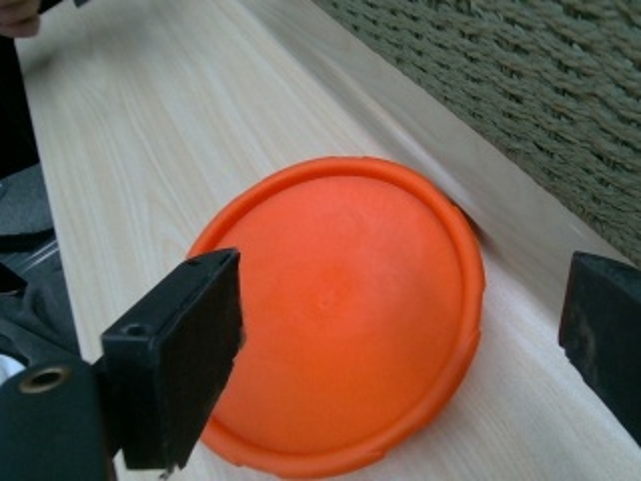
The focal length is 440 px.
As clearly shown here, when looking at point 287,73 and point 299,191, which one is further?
point 287,73

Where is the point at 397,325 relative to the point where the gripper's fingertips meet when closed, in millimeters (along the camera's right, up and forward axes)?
(15, -28, 75)

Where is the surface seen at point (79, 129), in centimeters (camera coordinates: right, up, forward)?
(-19.8, 9.2, 37.5)

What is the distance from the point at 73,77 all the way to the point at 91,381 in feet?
1.460

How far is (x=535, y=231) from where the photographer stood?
0.192 metres

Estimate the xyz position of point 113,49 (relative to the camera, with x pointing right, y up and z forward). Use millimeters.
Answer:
(-193, 180, 424)

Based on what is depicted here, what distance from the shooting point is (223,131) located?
0.307 metres

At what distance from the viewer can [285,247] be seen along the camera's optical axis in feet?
0.735

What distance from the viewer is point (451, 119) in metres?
0.240

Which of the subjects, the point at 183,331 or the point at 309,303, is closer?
the point at 183,331

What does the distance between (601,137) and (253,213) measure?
164 mm

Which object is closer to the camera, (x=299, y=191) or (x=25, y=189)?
(x=299, y=191)

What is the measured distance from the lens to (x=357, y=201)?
0.712 feet

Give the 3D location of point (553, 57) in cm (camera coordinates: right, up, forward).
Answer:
(8.3, 6.5, 14.7)

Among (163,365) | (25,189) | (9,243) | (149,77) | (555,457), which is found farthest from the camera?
(25,189)

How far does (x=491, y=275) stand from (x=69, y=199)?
0.984 ft

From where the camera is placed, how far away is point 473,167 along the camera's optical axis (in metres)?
0.220

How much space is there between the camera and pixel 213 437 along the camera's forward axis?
0.591 ft

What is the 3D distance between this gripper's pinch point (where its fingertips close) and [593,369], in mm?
49

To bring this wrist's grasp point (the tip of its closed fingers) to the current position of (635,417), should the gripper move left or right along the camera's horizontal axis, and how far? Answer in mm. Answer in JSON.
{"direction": "right", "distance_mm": 37}

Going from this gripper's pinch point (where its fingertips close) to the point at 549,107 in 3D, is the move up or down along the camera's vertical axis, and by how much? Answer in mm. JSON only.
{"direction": "up", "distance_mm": 61}

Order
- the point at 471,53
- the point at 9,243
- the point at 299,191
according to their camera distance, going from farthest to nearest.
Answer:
the point at 9,243
the point at 299,191
the point at 471,53

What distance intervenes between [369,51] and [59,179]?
253 millimetres

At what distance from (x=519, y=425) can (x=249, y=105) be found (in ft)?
0.843

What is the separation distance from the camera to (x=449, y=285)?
0.178m

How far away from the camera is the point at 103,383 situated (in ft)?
0.220

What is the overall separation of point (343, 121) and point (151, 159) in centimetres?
14.5
